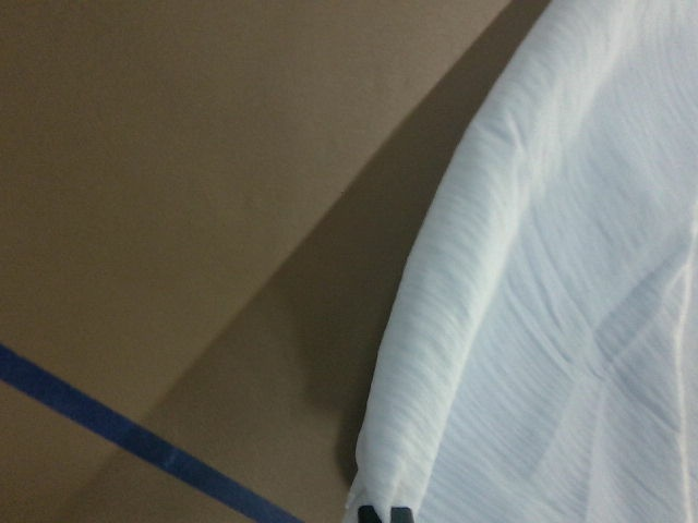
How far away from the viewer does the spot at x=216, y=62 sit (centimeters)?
Estimated at 18.9 cm.
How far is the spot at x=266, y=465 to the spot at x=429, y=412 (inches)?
2.8 in
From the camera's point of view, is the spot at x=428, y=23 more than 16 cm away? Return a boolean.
true
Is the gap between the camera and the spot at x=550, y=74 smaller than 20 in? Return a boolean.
true
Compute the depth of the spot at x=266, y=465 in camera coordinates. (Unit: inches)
Around 8.2 in.
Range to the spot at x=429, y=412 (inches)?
The depth is 7.5 in.
